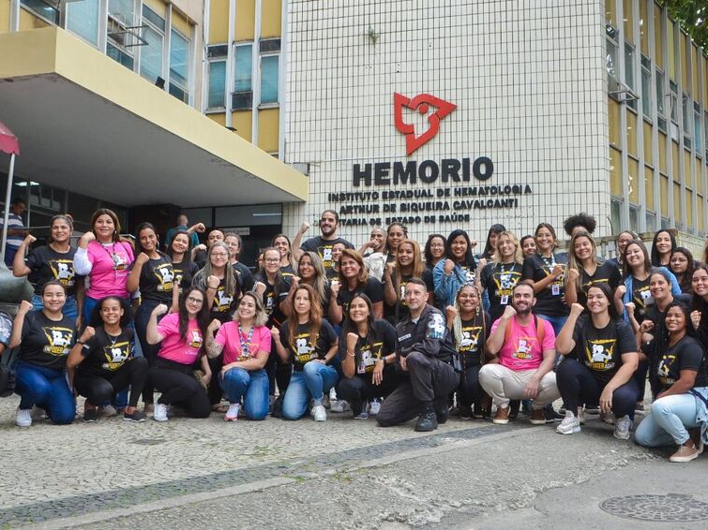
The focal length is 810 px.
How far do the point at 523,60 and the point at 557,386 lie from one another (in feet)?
34.5

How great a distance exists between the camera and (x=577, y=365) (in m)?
6.92

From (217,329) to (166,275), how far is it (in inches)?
33.5

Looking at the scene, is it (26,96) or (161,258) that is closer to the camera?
(161,258)

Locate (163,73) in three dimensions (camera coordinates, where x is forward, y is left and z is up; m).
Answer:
(17.21, 4.00, 4.04)

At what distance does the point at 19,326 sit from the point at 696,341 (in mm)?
5559

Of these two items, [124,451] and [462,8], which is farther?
[462,8]

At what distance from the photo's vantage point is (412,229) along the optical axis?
54.6ft

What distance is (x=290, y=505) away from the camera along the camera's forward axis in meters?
4.41

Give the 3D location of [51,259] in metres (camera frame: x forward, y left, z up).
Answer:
(7.89, 2.90, 0.05)

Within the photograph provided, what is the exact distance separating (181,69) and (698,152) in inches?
561

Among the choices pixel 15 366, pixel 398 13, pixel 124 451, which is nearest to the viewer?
pixel 124 451

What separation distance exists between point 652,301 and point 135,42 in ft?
38.6

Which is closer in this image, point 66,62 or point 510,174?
point 66,62

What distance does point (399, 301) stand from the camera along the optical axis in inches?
316

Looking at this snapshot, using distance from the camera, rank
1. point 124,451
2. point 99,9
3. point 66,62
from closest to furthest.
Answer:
1. point 124,451
2. point 66,62
3. point 99,9

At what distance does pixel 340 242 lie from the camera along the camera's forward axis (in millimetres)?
9010

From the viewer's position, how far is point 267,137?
17972mm

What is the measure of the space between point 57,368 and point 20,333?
44 centimetres

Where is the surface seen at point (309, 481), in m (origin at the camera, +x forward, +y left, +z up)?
(4.77, 0.26, -1.28)

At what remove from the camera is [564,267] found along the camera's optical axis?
314 inches

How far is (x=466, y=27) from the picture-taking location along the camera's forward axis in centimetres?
1650

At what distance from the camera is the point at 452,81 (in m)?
16.6
